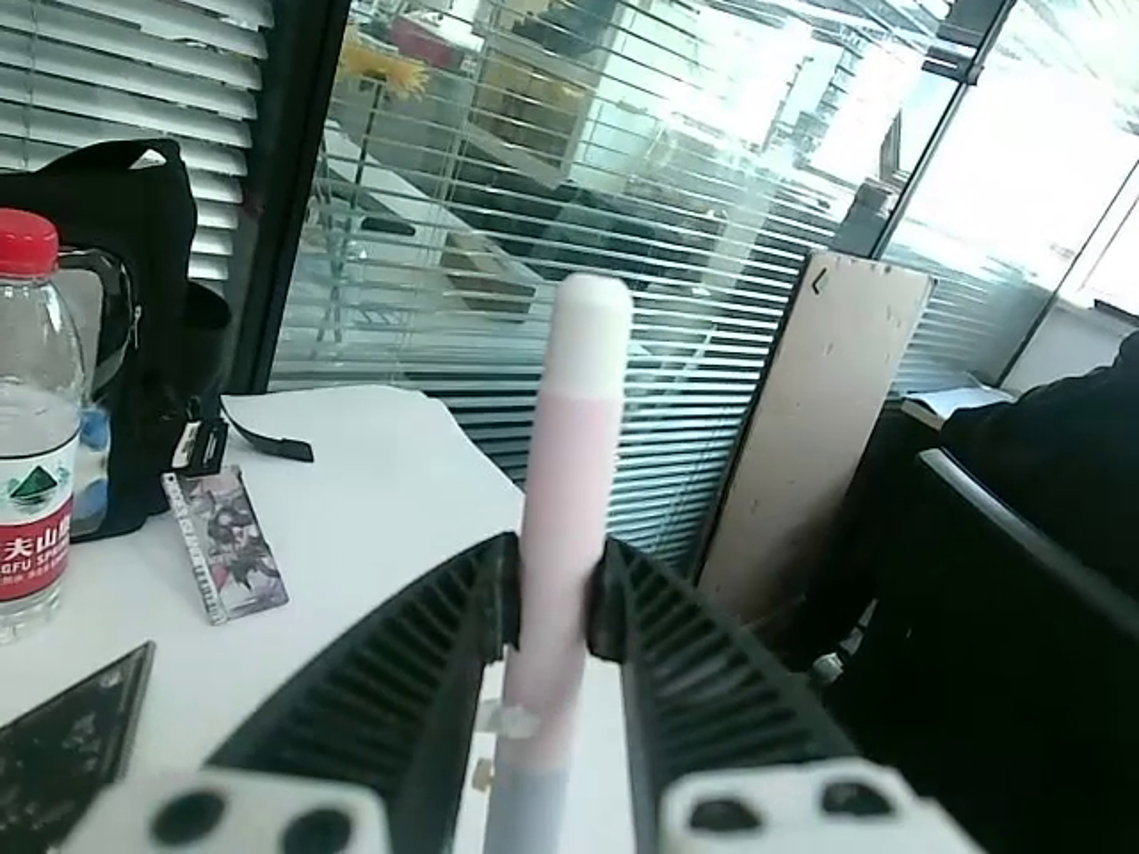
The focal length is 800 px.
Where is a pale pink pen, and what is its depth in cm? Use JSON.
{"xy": [572, 467], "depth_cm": 11.6}
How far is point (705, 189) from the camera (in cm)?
104.0
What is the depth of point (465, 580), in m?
0.11
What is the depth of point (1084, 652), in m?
0.62
